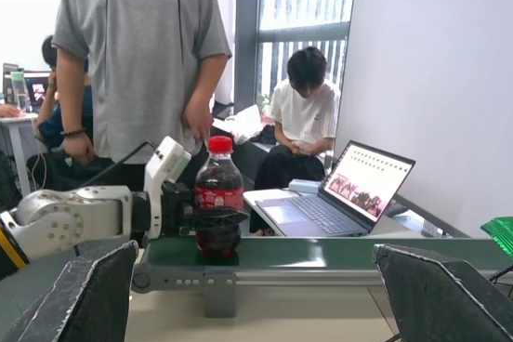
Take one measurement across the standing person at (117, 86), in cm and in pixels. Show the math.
Actual size ≈ 44.1 cm
Edge pixels: (58, 86), (216, 86)
Apparent size = 216 - 58 = 158 px
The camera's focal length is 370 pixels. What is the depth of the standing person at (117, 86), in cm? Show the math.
Depth = focal length × actual size / apparent size = 370 × 44.1 / 158 = 103.3 cm
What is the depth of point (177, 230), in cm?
47.1
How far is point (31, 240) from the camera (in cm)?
36.2
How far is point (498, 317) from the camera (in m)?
0.063
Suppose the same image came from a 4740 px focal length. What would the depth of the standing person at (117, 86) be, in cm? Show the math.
Depth = focal length × actual size / apparent size = 4740 × 44.1 / 158 = 1323.0 cm
